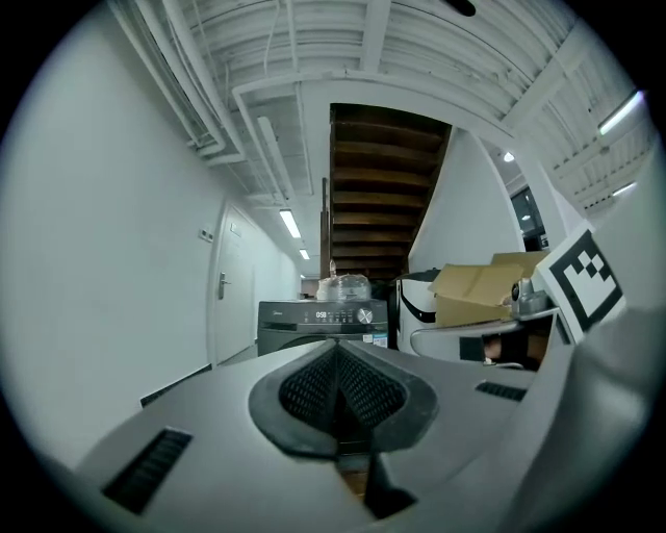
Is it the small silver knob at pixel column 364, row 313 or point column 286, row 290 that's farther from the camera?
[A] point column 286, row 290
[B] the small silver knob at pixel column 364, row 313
A

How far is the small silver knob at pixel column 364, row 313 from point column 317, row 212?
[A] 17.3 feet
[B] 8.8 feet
B

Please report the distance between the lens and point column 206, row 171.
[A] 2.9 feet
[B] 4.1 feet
B

